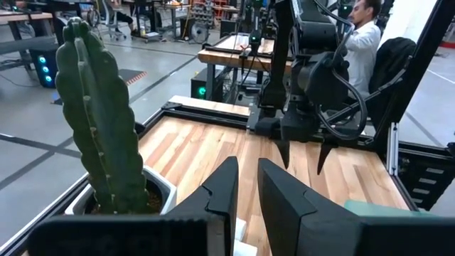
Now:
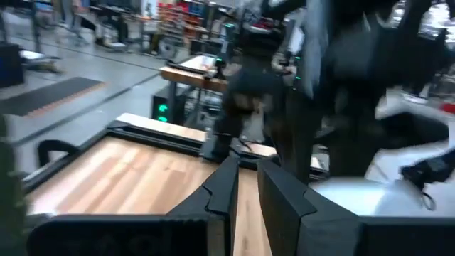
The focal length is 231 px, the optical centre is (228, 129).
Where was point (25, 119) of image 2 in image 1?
hidden
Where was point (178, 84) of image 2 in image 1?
[216, 66]
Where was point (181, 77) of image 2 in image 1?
[218, 59]
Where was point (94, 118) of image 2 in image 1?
[141, 105]
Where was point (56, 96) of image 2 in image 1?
hidden
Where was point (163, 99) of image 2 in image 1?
[201, 82]
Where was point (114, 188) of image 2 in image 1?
[178, 157]
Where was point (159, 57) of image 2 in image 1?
[192, 42]
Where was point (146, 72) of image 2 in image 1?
[181, 58]
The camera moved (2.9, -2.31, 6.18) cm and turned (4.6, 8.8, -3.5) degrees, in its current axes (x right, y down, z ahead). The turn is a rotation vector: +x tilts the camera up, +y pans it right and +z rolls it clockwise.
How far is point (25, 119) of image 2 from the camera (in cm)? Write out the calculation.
Match in image 1: hidden, so can't triangulate
Estimated depth ≈ 229.3 cm
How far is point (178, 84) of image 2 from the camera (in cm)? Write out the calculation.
Match in image 1: (216, 66)
Lens distortion: small
With the camera's turn undone = (216, 66) rotated by (-4.6, -8.8, 3.5) degrees = (184, 83)
Shift in x = 184 − 178 = 6 px, too small to triangulate
Estimated depth ≈ 183.3 cm
